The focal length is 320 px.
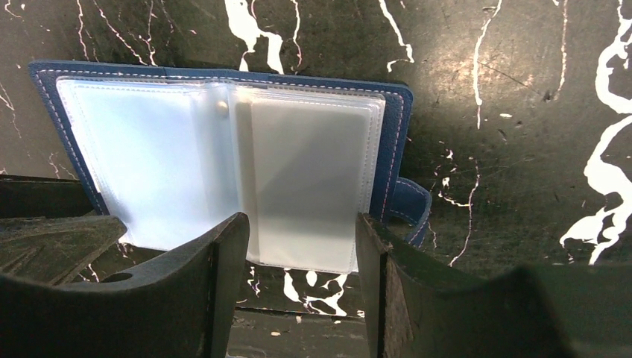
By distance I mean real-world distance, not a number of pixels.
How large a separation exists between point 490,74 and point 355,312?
15.4cm

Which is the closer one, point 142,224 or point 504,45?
point 504,45

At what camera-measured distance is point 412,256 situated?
90 millimetres

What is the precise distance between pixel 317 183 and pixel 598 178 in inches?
4.65

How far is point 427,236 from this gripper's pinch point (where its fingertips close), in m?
0.07

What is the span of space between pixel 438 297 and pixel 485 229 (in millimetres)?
123

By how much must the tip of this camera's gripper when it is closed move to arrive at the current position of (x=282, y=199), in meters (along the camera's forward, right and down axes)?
(0.001, -0.008, -0.010)

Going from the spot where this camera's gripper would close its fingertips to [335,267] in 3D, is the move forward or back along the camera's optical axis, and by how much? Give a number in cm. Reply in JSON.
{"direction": "forward", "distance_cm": 2.2}

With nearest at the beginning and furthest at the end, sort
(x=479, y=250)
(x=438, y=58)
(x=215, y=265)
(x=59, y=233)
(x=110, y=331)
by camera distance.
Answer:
1. (x=110, y=331)
2. (x=215, y=265)
3. (x=438, y=58)
4. (x=59, y=233)
5. (x=479, y=250)

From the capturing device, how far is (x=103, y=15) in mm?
130

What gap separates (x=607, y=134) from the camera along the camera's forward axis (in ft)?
0.41

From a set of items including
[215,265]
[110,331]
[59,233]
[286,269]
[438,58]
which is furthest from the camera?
[286,269]

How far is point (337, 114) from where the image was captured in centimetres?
12.5

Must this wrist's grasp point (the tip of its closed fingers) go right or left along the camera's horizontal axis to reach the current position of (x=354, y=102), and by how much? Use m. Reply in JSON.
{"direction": "right", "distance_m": 0.022}

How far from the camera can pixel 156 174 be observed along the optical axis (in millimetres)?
151

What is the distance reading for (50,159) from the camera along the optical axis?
17.7 cm

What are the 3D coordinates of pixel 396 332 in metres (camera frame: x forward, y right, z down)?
(0.075, 0.019, 0.035)

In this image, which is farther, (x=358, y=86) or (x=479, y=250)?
(x=479, y=250)

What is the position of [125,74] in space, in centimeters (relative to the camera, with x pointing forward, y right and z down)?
(12.8, -7.7, -4.3)

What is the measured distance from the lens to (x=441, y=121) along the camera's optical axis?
132 mm

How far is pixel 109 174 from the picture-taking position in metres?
0.15

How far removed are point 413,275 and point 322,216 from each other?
8.0cm

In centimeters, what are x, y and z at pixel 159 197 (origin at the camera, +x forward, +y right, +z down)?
(15.8, -7.7, 0.7)

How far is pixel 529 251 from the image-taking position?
159 millimetres

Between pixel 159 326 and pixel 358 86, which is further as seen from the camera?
pixel 358 86

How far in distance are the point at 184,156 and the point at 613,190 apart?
7.31 inches
